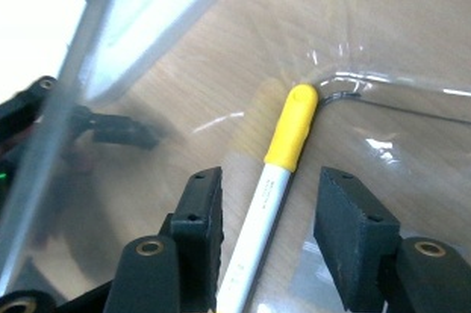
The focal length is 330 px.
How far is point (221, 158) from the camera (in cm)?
20.4
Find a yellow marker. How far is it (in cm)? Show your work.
Pixel: (294, 123)
Edges: (252, 202), (277, 211)
Size in the image = √((277 - 252)² + (211 - 202)²) = 27 px
Actual size ≈ 1.3 cm
Distance from the camera = focal length · actual size / size in the image = 330 · 1.3 / 27 = 15.9 cm
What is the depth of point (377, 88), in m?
0.177
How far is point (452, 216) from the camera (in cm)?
15.7
